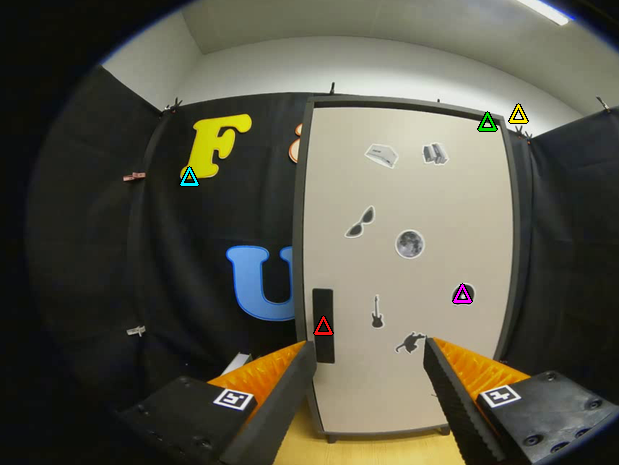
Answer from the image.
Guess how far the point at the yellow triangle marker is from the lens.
roughly 85.0 cm
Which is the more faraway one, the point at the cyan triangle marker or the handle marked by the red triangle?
the point at the cyan triangle marker
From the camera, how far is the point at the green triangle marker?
roughly 29.5 cm
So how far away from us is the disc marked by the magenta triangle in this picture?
roughly 29.6 cm
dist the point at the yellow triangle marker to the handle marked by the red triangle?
roughly 168.4 cm
